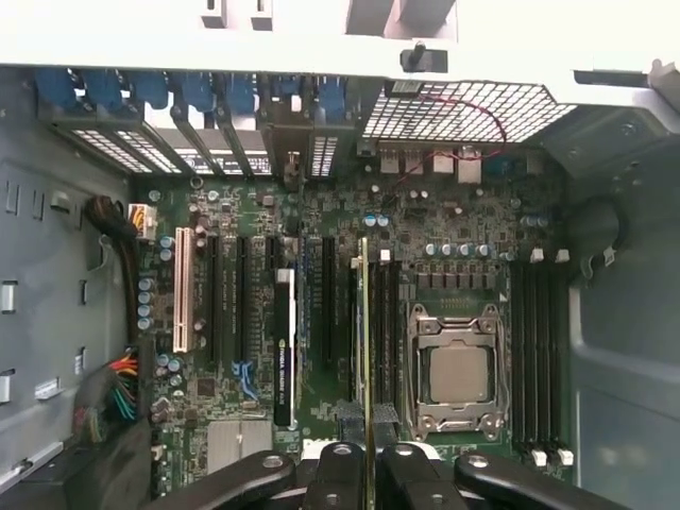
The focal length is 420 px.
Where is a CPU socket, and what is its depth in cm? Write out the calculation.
Location: (457, 393)
Opposite edges: (457, 318), (457, 430)
Apparent size = 430 - 318 = 112 px
Actual size ≈ 8.3 cm
Depth = focal length · actual size / apparent size = 420 · 8.3 / 112 = 31.1 cm
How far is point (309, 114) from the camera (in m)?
0.20
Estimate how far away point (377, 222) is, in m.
0.32
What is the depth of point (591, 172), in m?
0.26
